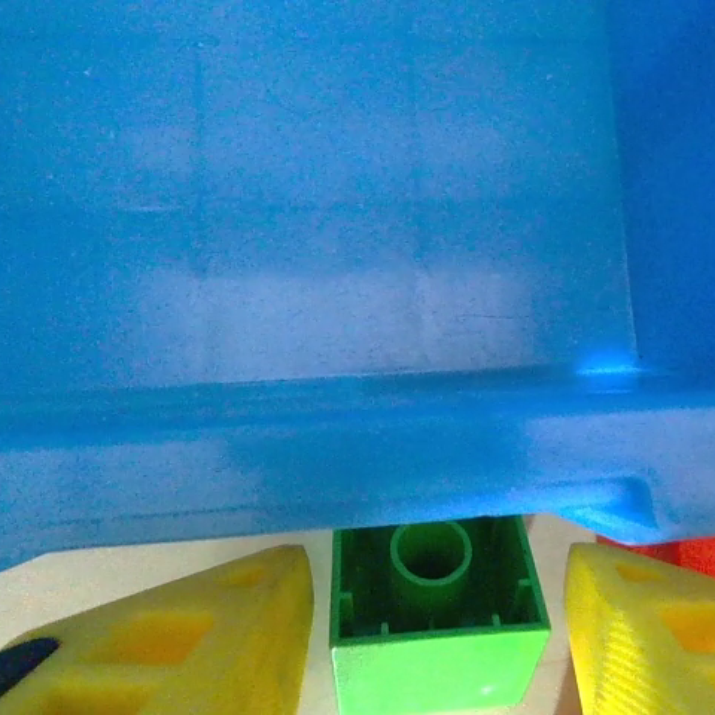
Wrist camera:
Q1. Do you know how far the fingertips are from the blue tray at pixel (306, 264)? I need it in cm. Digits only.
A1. 6.2

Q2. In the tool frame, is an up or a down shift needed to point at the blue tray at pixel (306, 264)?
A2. up

